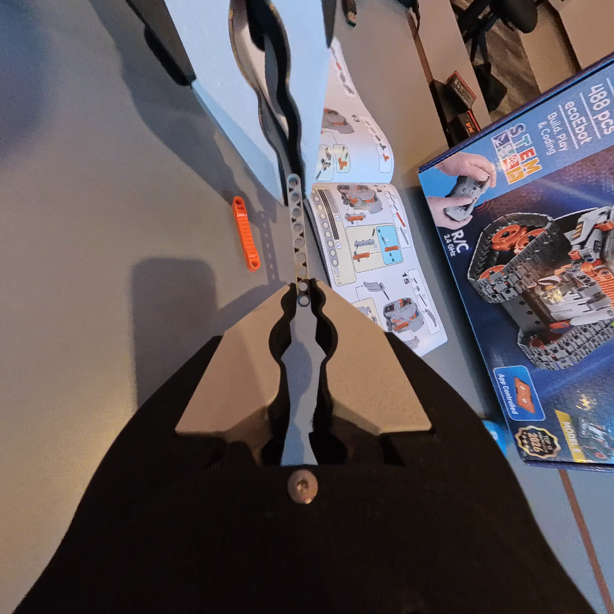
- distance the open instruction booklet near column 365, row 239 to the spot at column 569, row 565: 0.433 m
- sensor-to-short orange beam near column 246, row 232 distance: 0.187 m
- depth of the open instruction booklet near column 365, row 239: 0.244 m
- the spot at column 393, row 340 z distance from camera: 0.093 m
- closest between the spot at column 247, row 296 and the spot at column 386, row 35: the spot at column 247, row 296
